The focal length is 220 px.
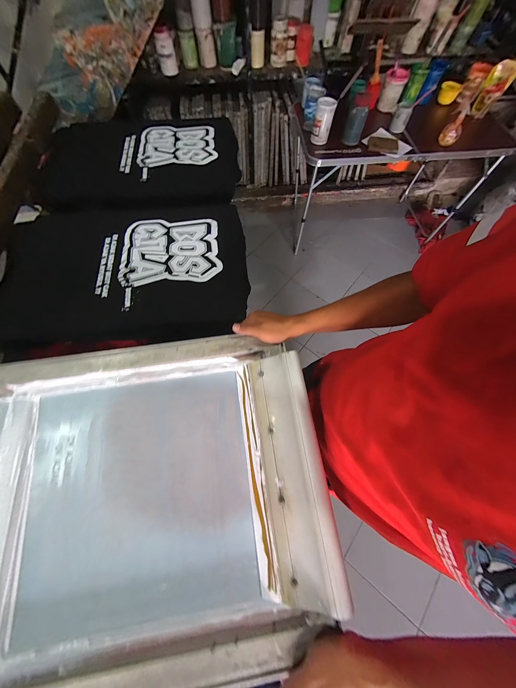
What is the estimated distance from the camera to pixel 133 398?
41.1cm

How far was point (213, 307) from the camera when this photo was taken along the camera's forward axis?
1.901 feet

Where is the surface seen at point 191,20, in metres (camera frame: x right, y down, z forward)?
(-0.344, -1.676, 1.133)

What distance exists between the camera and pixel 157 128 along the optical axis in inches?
31.75

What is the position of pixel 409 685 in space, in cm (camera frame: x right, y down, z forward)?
(16.8, 37.8, 24.2)

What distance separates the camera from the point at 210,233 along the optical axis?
25.03 inches

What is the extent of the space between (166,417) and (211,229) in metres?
0.532

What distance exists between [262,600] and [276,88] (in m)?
2.309

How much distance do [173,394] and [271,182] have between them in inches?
82.12

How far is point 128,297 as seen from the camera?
1.823 ft

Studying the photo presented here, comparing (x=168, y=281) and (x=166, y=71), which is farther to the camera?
(x=166, y=71)

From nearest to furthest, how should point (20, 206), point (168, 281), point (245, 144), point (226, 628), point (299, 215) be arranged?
point (226, 628), point (168, 281), point (20, 206), point (245, 144), point (299, 215)

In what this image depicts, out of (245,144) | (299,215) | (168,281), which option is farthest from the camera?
(299,215)

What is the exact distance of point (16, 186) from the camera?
2.144ft

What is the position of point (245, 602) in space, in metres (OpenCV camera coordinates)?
(-0.018, 0.378, 0.319)

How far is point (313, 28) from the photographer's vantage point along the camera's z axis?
131.2 cm

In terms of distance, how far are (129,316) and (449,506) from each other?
0.637 m

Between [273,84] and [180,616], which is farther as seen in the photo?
[273,84]

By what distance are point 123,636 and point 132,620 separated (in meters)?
0.018

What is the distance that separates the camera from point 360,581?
1.029 metres

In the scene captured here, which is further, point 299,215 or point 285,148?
point 299,215

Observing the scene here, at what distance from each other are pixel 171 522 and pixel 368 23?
87.97 inches

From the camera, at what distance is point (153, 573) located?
12.99 inches
